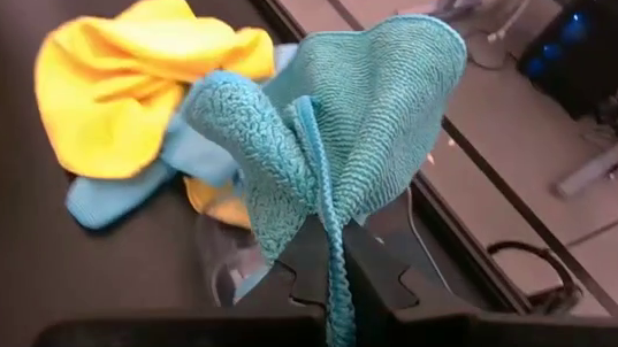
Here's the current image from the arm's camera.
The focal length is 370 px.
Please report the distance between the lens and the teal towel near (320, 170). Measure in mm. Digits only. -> 109
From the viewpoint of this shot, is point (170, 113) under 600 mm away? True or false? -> true
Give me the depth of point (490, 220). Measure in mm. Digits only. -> 1568
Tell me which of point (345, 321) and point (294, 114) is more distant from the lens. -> point (294, 114)
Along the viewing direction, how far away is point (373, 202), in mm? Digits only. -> 110
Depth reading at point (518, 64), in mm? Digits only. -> 2224
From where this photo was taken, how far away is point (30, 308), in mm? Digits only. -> 276
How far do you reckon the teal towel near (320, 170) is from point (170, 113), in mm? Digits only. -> 284
